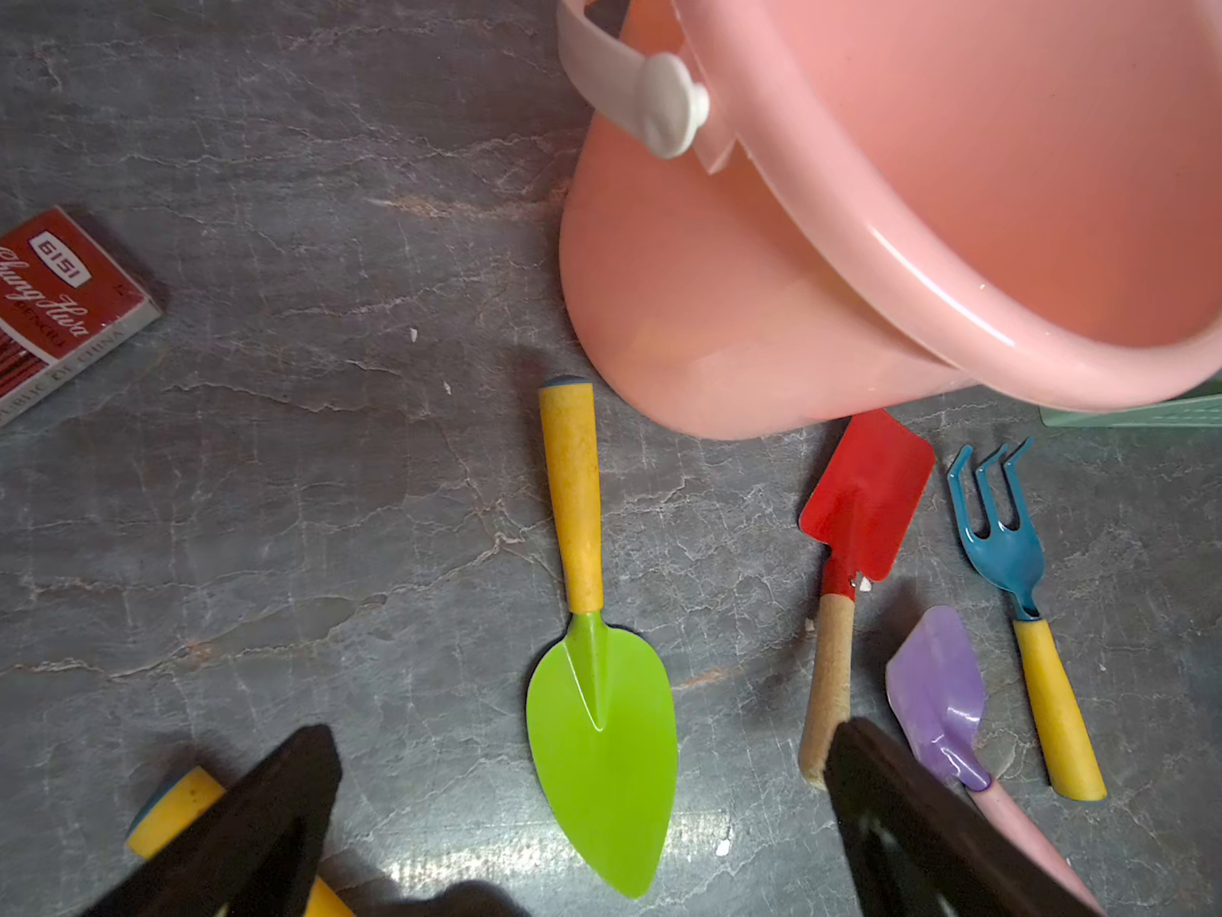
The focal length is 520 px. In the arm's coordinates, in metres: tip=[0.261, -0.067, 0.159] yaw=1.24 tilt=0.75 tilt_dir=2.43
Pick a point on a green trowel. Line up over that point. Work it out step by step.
Green trowel: at (601, 708)
Spot straight below the gripper: (475, 645)
Offset right in the image ≈ 0.060 m
Offset up in the image ≈ -0.029 m
Image right, in the arm's axes = (cos(yaw), sin(yaw)) = (cos(1.24), sin(1.24)) = (0.325, 0.946)
Image up, in the arm's axes = (-sin(yaw), cos(yaw)) = (-0.946, 0.325)
Move = offset right × image right + offset up × image up = 0.060 × (0.325, 0.946) + (-0.029) × (-0.946, 0.325) = (0.047, 0.047) m
Target = tip + move = (0.261, -0.067) + (0.047, 0.047) = (0.308, -0.020) m
Length of the move = √(0.047² + 0.047²) = 0.066 m
Lined up to begin with (within 0.02 m)? 0.066 ≥ 0.02, so no
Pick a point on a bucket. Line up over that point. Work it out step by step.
Bucket: at (973, 192)
Spot straight below the gripper: (475, 645)
Offset right in the image ≈ 0.176 m
Offset up in the image ≈ 0.171 m
Image right, in the arm's axes = (cos(yaw), sin(yaw)) = (cos(1.24), sin(1.24)) = (0.325, 0.946)
Image up, in the arm's axes = (-sin(yaw), cos(yaw)) = (-0.946, 0.325)
Move = offset right × image right + offset up × image up = 0.176 × (0.325, 0.946) + 0.171 × (-0.946, 0.325) = (-0.105, 0.222) m
Target = tip + move = (0.261, -0.067) + (-0.105, 0.222) = (0.156, 0.155) m
Length of the move = √((-0.105)² + 0.222²) = 0.246 m
Lined up to begin with (within 0.02 m)? 0.246 ≥ 0.02, so no
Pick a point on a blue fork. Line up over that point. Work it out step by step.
Blue fork: at (1003, 555)
Spot straight below the gripper: (475, 645)
Offset right in the image ≈ 0.352 m
Offset up in the image ≈ 0.040 m
Image right, in the arm's axes = (cos(yaw), sin(yaw)) = (cos(1.24), sin(1.24)) = (0.325, 0.946)
Image up, in the arm's axes = (-sin(yaw), cos(yaw)) = (-0.946, 0.325)
Move = offset right × image right + offset up × image up = 0.352 × (0.325, 0.946) + 0.040 × (-0.946, 0.325) = (0.077, 0.346) m
Target = tip + move = (0.261, -0.067) + (0.077, 0.346) = (0.338, 0.279) m
Length of the move = √(0.077² + 0.346²) = 0.354 m
Lined up to begin with (within 0.02 m)? 0.354 ≥ 0.02, so no
